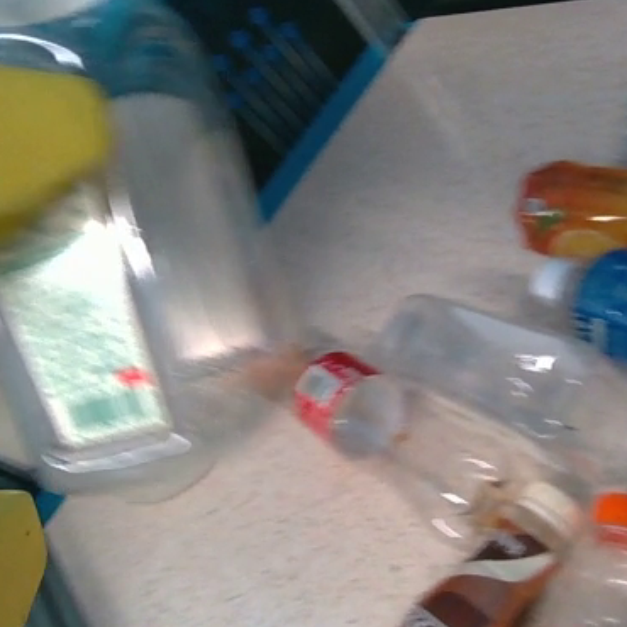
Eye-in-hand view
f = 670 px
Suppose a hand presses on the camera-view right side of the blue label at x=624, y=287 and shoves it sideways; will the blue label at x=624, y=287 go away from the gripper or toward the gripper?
toward the gripper
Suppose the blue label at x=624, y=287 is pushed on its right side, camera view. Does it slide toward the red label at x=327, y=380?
yes
